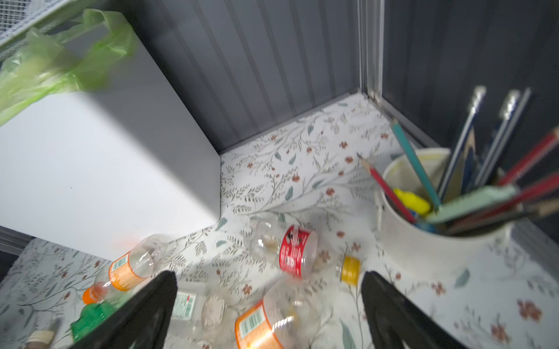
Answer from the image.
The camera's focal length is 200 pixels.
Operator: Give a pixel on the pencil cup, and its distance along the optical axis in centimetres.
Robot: column 429, row 247, 17.0 centimeters
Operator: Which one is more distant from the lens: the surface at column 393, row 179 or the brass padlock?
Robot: No brass padlock in view.
